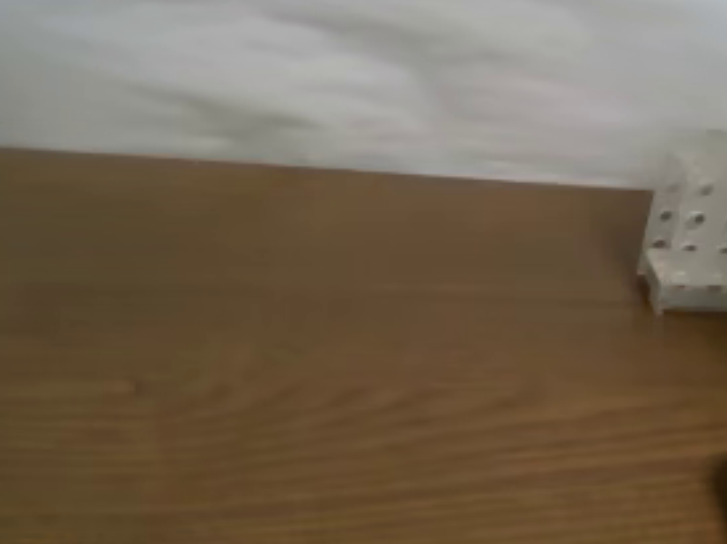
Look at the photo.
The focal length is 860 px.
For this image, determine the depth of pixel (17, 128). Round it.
25 inches
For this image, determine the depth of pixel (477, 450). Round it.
15 inches
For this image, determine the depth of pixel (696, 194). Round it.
17 inches
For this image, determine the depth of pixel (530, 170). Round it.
25 inches
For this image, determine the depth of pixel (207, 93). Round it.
24 inches
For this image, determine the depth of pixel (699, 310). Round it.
19 inches
